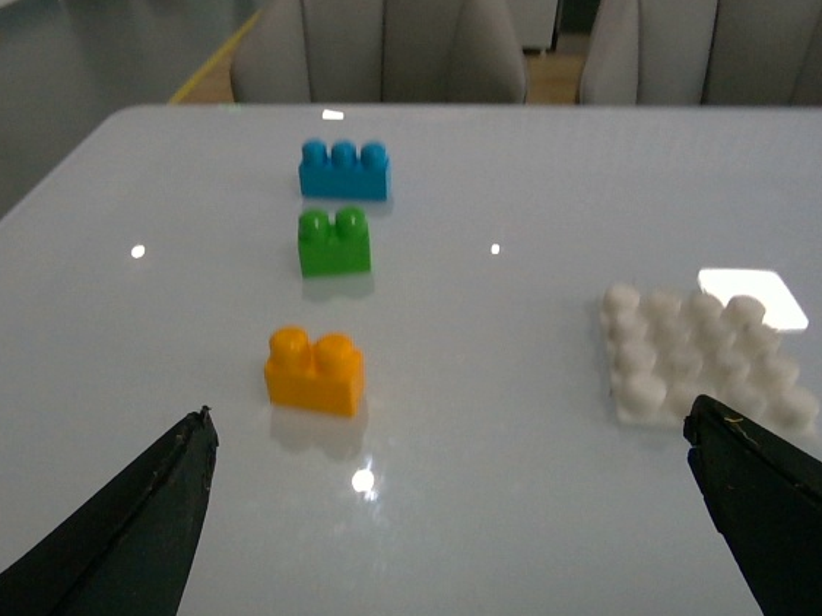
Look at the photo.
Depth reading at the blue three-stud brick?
about 62 cm
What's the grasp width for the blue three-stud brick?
about 6 cm
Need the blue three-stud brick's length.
about 9 cm
